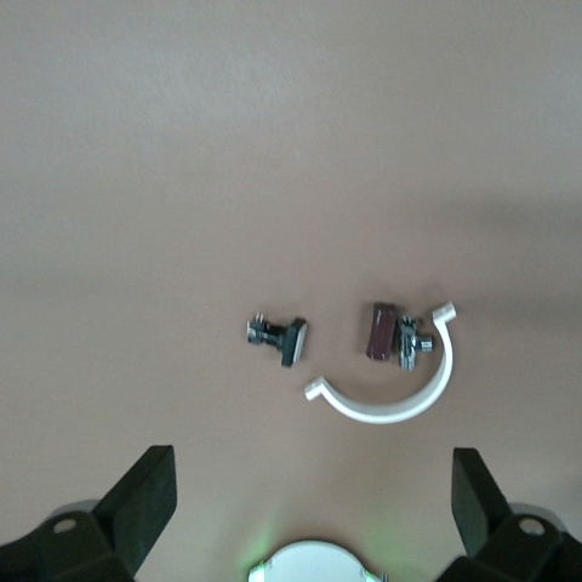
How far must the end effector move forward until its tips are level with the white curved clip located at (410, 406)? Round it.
The white curved clip located at (410, 406): 38 centimeters.
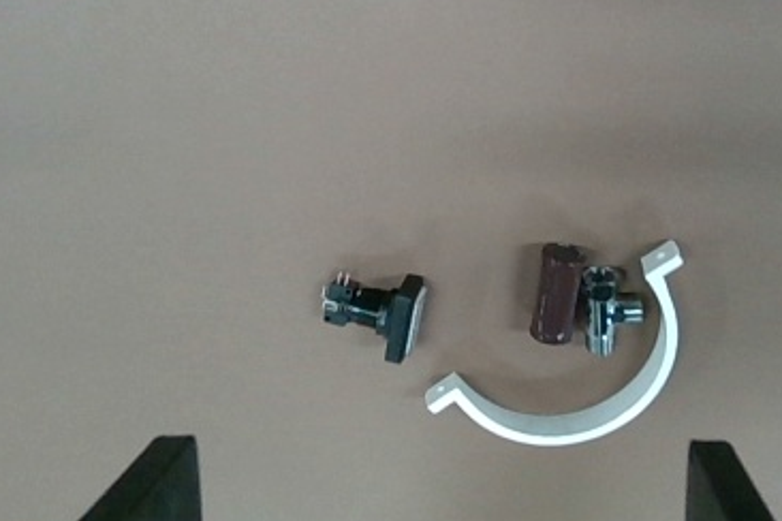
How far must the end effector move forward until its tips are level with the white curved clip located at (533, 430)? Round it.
The white curved clip located at (533, 430): 40 centimeters.
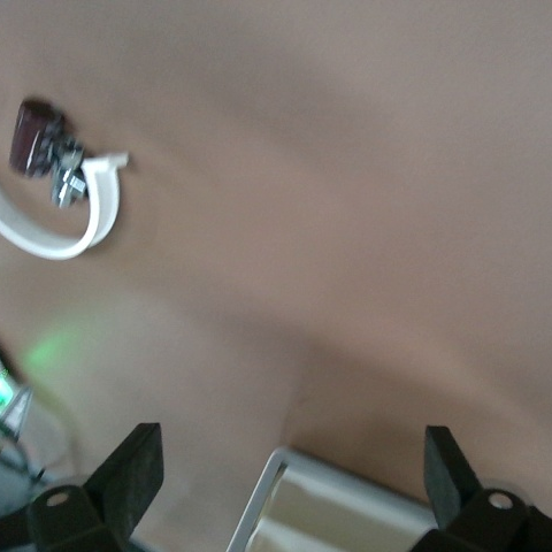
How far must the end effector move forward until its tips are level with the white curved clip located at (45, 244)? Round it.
The white curved clip located at (45, 244): 26 centimeters.
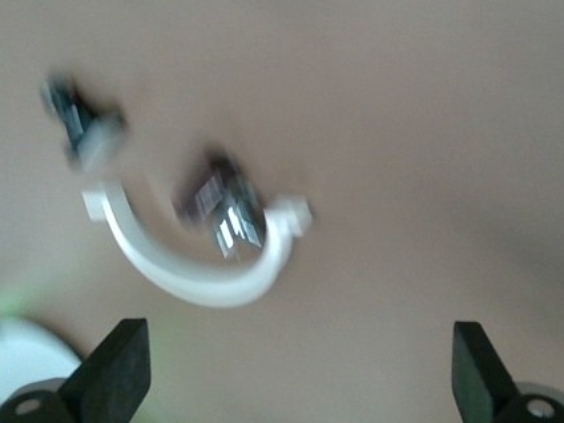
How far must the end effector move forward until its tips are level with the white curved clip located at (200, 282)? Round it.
The white curved clip located at (200, 282): 28 centimeters.
